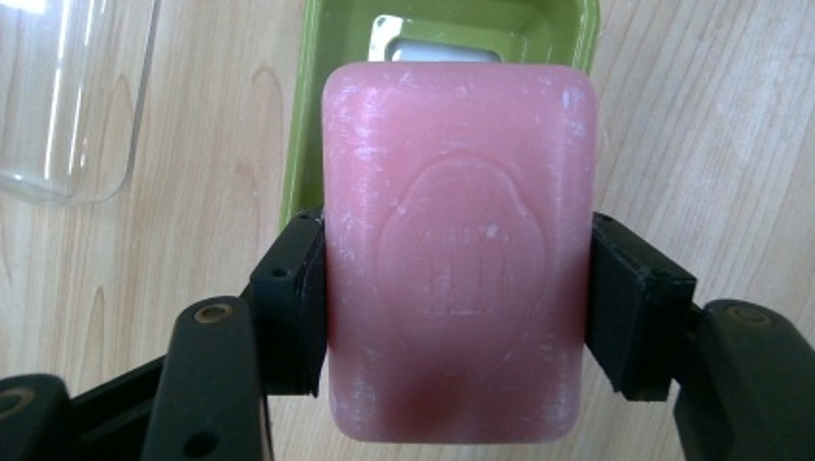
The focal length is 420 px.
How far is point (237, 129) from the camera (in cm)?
17.4
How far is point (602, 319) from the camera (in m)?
0.079
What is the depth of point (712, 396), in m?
0.062
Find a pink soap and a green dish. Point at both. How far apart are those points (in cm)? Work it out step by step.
Pink soap: pixel (460, 139), depth ≈ 7.3 cm
Green dish: pixel (527, 31), depth ≈ 13.9 cm
Difference across the image ≈ 6.0 cm
Depth difference = 13.9 - 7.3 = 6.6 cm
Straight-line distance = sqrt(difference across the image^2 + depth difference^2) = sqrt(6.0^2 + 6.6^2) = 8.9 cm
